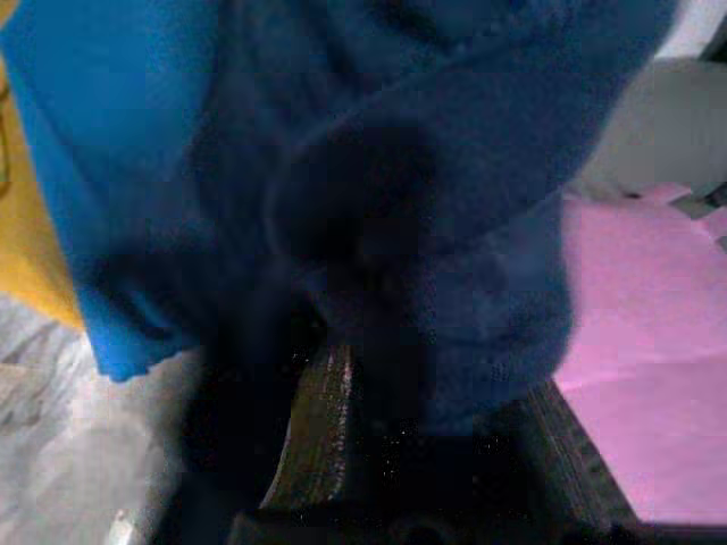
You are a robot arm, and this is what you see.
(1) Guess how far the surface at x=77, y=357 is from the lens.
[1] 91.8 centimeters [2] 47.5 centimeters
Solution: [1] 91.8 centimeters
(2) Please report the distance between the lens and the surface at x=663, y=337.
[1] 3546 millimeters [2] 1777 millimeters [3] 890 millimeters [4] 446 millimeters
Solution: [4] 446 millimeters
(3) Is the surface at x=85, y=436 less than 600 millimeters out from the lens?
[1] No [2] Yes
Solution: [1] No
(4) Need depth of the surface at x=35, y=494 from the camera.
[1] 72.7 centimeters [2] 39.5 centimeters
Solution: [1] 72.7 centimeters
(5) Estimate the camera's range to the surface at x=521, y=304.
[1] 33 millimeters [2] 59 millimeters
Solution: [2] 59 millimeters
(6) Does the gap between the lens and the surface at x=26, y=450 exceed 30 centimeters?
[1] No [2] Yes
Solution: [2] Yes
